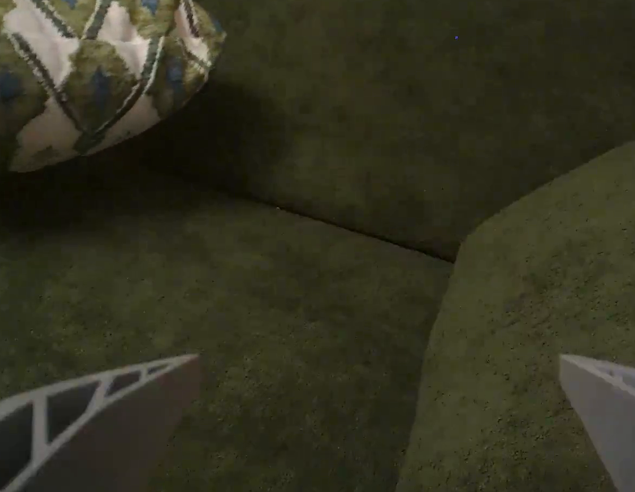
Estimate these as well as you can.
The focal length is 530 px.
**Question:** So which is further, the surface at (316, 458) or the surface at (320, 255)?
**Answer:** the surface at (320, 255)

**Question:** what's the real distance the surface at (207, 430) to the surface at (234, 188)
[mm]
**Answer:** 424 mm

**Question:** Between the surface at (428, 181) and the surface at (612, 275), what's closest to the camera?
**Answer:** the surface at (612, 275)

